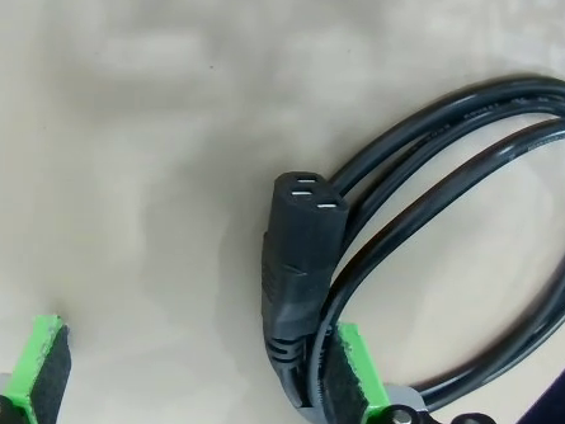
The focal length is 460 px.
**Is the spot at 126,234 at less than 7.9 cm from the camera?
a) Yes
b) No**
b

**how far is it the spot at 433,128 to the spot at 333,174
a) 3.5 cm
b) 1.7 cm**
a

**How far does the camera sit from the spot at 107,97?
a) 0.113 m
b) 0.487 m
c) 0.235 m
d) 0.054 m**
a

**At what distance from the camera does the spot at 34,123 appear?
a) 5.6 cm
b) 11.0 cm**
b

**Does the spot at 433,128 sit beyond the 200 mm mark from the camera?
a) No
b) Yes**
a

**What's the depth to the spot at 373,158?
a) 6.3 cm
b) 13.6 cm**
b

